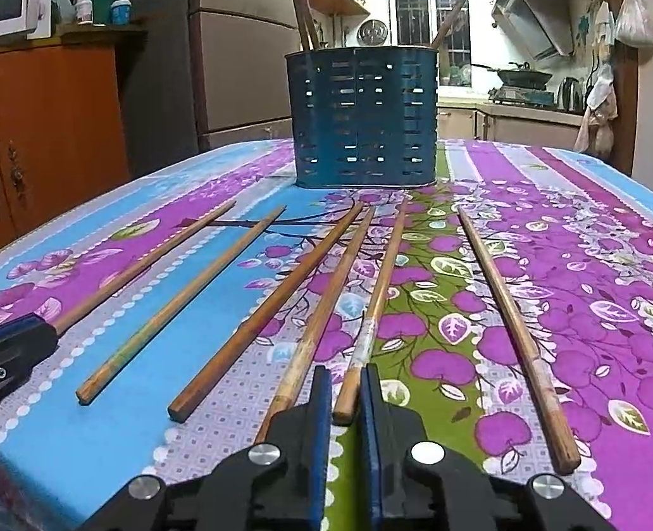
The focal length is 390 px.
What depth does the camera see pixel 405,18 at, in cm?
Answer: 311.5 cm, roughly.
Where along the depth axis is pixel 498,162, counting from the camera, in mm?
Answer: Its depth is about 496 mm.
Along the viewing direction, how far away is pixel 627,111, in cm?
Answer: Pixel 627,111 sits about 108.1 cm away.
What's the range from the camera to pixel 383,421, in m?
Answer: That's 0.087 m.
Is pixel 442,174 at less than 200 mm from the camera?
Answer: no
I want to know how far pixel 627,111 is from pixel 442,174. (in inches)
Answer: They're about 52.0 in apart.
